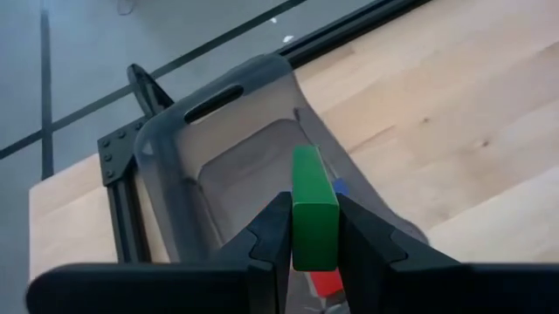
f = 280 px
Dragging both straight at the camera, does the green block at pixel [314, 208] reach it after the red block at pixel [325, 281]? no
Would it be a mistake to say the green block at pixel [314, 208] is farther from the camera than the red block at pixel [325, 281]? yes
